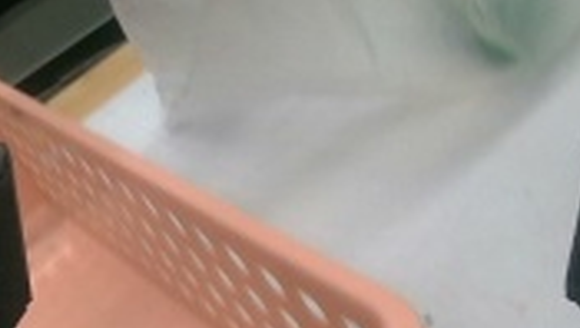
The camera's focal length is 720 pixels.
Can you tell me which is farther away, point (210, 223) or point (419, 157)?
Answer:
point (419, 157)
Point (319, 14) from point (207, 217), distance?
Answer:
approx. 0.158 meters
Find the distance between point (319, 14) and the camera.
Answer:
approx. 0.320 meters
